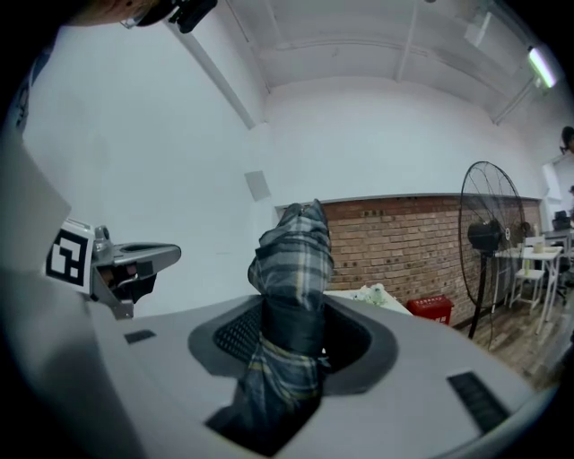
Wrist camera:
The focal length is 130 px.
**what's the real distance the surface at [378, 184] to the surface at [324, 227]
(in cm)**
The surface at [378, 184] and the surface at [324, 227] sit about 111.7 cm from each other.

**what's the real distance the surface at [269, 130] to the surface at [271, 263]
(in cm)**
The surface at [269, 130] and the surface at [271, 263] sit about 140.7 cm from each other.

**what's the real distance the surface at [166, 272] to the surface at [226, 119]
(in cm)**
The surface at [166, 272] and the surface at [226, 119] sit about 99.1 cm from each other.

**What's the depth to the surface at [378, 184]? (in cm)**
Along the camera's viewing axis, the surface at [378, 184] is 92.9 cm out.

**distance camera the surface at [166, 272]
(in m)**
From the lens, the surface at [166, 272] is about 0.373 m away.

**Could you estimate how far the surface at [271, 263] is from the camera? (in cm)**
Along the camera's viewing axis, the surface at [271, 263] is 9.8 cm out.

